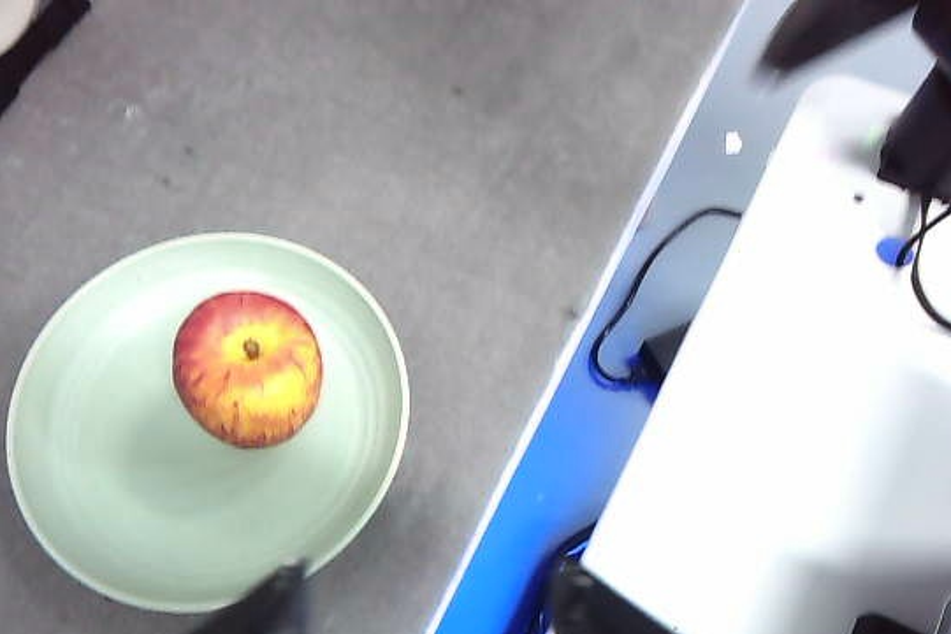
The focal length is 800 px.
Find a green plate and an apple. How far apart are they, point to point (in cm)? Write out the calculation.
Green plate: at (169, 518), depth ≈ 40.5 cm
Apple: at (248, 369), depth ≈ 35.8 cm
Gap in the image plane ≈ 8.8 cm
Depth gap = 40.5 − 35.8 = 4.7 cm
Distance = √(gap in the image plane² + depth gap²) = √(8.8² + 4.7²) = 10.0 cm
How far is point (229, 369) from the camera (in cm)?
35.6
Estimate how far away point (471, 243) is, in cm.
45.6
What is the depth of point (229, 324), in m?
0.360
